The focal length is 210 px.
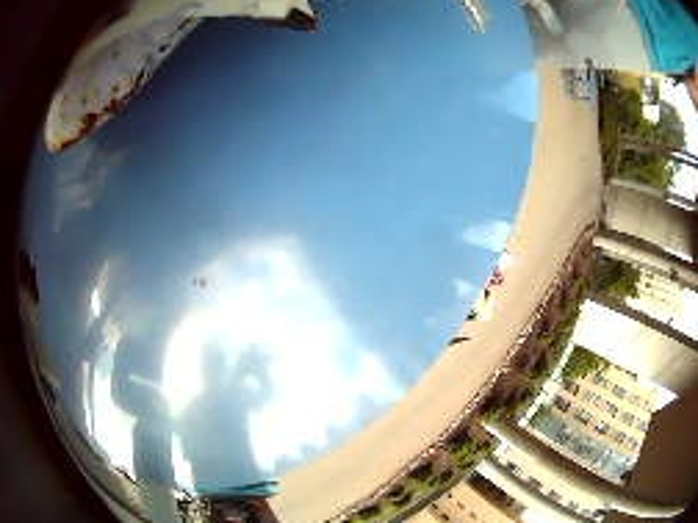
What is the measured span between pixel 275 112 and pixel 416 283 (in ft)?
0.529

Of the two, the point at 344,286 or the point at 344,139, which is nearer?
the point at 344,139

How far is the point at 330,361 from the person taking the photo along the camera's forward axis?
16.6 centimetres

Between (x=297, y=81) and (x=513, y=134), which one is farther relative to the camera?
(x=513, y=134)

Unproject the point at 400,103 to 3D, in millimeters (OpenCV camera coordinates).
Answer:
(29, -102, 109)

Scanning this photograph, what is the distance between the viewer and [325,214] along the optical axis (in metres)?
0.121

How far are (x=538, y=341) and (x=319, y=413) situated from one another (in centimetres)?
552.9

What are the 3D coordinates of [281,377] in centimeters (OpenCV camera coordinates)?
(-5.6, 8.9, 15.0)

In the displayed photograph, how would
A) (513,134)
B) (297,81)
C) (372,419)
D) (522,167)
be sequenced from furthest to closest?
(372,419) > (522,167) > (513,134) > (297,81)

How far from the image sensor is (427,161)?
0.134m

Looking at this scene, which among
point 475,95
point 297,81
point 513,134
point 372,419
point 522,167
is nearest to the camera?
point 297,81

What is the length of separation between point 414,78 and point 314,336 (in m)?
0.194

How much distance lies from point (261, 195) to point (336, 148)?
4.8cm

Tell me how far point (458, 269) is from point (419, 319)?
6.5 cm

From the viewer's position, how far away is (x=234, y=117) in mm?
83

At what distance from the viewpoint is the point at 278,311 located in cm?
13.1

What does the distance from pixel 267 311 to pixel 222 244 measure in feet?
0.158

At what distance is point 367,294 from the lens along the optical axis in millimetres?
155

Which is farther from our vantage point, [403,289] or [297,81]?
[403,289]

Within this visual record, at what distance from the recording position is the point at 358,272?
0.476 feet

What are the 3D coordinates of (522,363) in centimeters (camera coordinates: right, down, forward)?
(366.0, 238.2, 328.5)

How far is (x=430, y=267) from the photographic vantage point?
17.5 cm

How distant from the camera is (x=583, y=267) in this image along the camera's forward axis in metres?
3.012
